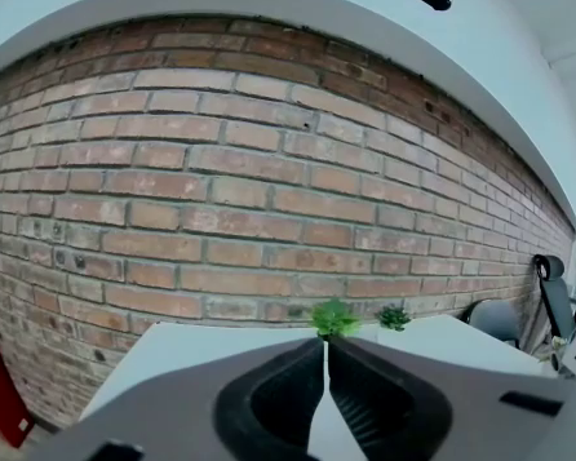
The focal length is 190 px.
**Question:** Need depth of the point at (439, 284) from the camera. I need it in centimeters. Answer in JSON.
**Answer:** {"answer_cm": 44.7}

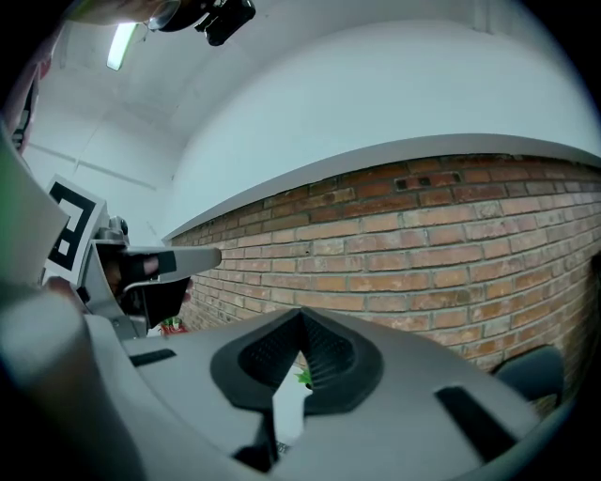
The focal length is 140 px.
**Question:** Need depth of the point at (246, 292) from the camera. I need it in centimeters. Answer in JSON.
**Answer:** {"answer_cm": 60.4}

